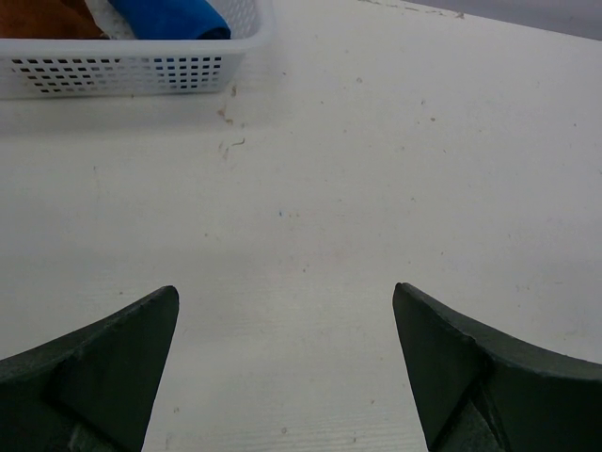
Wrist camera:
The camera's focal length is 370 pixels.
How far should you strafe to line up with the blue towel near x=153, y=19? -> Left: 135 millimetres
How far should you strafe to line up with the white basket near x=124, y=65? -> Left: 149 millimetres
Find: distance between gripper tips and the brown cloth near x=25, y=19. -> 337 millimetres
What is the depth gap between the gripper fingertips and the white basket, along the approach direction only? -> 236 millimetres
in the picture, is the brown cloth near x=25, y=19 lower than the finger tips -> No
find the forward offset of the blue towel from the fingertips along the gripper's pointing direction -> 298 millimetres
